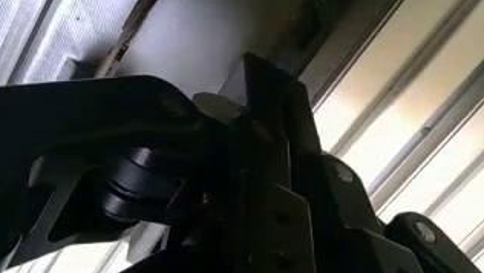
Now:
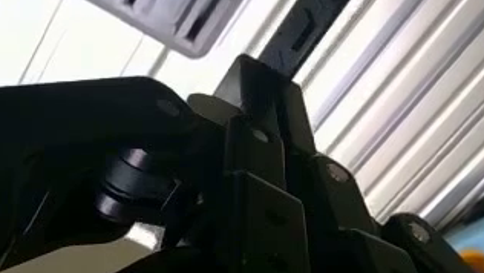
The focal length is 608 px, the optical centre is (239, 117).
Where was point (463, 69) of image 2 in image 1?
out of view
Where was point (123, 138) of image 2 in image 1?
on the gripper
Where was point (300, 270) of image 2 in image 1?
on the gripper
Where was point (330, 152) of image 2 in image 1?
out of view
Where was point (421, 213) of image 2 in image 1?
out of view
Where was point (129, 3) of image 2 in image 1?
hidden
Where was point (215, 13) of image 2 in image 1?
hidden
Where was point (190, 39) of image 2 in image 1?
hidden
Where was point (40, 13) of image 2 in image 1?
out of view
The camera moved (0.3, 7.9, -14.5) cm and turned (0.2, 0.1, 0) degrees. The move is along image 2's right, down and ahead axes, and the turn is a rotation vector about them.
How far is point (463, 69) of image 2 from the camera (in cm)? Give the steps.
Match in image 1: out of view, so can't triangulate
Estimated depth ≈ 35.3 cm
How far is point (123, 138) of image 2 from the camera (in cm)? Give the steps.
Match in image 1: it moves with the camera, so can't triangulate
Estimated depth ≈ 9.5 cm
